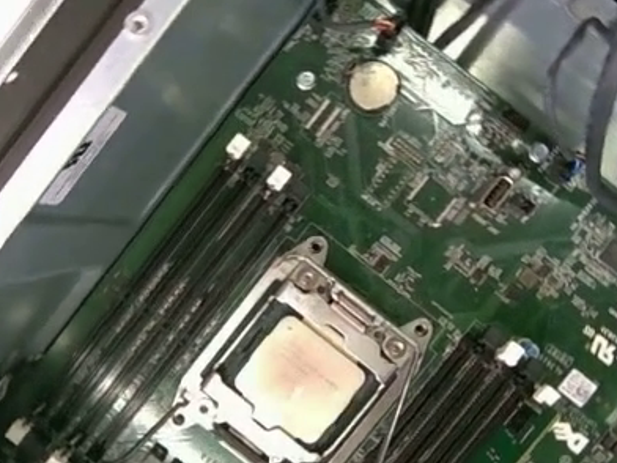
Q1. What's the camera depth reading for the cpu seen at (293, 381)? No need to be exact. Don't use digits.
A1. twenty-six centimetres

Q2. Estimate how far the cpu seen at (293, 381) lies from the motherboard socket seen at (210, 400) in the physical scene. No need to be exact. Don't use digits.
A2. four centimetres

Q3. Based on this photo, what's the distance between the point at (435, 16) and the point at (44, 325)? No need to be exact. Don't use digits.
A3. twenty-one centimetres

Q4. What's the depth to the point at (435, 16)? No need to be exact. Don't use digits.
A4. twenty-eight centimetres

Q5. how far away is the motherboard socket seen at (210, 400) from the camera in this shot
No need to be exact. Don't use digits.
A5. twenty-six centimetres

